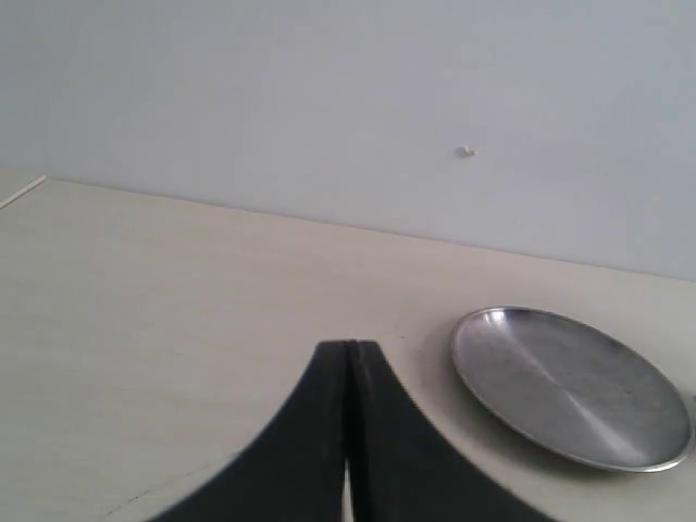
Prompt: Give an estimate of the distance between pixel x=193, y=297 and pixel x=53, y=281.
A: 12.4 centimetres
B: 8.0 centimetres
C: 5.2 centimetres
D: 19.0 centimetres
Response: A

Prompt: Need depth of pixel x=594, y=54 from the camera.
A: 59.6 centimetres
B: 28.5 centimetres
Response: A

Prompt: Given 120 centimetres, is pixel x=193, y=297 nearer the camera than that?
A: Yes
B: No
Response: A

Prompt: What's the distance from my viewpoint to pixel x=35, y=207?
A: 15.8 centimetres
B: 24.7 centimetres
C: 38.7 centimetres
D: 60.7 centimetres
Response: D

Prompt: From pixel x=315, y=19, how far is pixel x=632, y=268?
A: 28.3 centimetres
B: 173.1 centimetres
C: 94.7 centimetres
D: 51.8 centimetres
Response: D

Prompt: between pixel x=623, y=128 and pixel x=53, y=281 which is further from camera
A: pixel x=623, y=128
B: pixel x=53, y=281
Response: A

